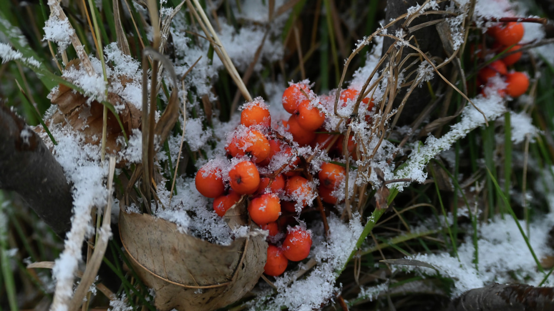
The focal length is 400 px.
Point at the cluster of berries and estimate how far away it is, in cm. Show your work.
Position in the image: (280, 170)
Endpoints: (265, 271), (306, 84)
Span in the image = sqrt((306 - 265)^2 + (271 - 84)^2) = 191 px
Real span: about 6.7 cm
Distance from the camera = focal length * real span / span in the image = 400 * 6.7 / 191 = 14.0 cm
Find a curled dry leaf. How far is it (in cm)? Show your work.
Position in the image: (93, 114)
Endpoints: (51, 100), (138, 128)
Span in the image = sqrt((138 - 51)^2 + (128 - 100)^2) = 91 px
Real span: about 3.2 cm
Distance from the camera = focal length * real span / span in the image = 400 * 3.2 / 91 = 14.1 cm
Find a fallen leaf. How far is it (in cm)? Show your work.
Position in the image: (190, 264)
Endpoints: (124, 246), (256, 281)
Span in the image = sqrt((256 - 124)^2 + (281 - 246)^2) = 137 px
Real span: about 4.5 cm
Distance from the camera = focal length * real span / span in the image = 400 * 4.5 / 137 = 13.1 cm
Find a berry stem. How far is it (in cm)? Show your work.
Position in the image: (519, 20)
Endpoints: (484, 19), (547, 20)
Span in the image = sqrt((547 - 484)^2 + (20 - 19)^2) = 63 px
Real span: about 2.4 cm
Distance from the camera = focal length * real span / span in the image = 400 * 2.4 / 63 = 15.2 cm
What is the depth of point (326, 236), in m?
0.154
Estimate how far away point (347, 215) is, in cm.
15.5
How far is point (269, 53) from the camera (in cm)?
20.2
